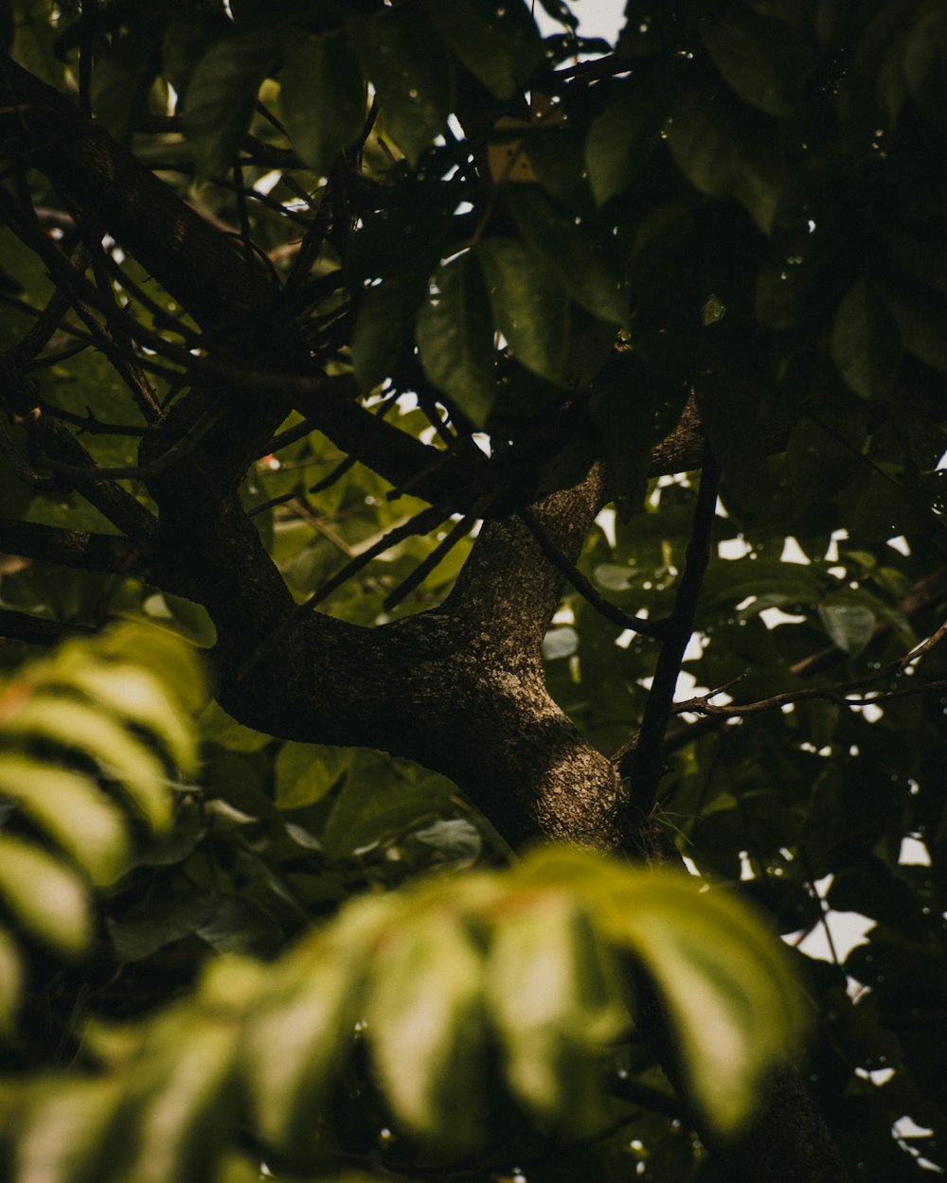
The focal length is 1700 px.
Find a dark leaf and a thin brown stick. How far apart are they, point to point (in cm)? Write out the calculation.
Dark leaf: at (459, 339), depth ≈ 134.8 cm
Thin brown stick: at (672, 646), depth ≈ 175.0 cm
Offset across the image ≈ 33.6 cm
Depth offset = 175.0 - 134.8 = 40.2 cm
Straight-line distance = √(offset across the image² + depth offset²) = √(33.6² + 40.2²) = 52.4 cm
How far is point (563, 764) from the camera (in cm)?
178.7
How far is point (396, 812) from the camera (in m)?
2.343
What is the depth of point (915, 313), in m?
1.422
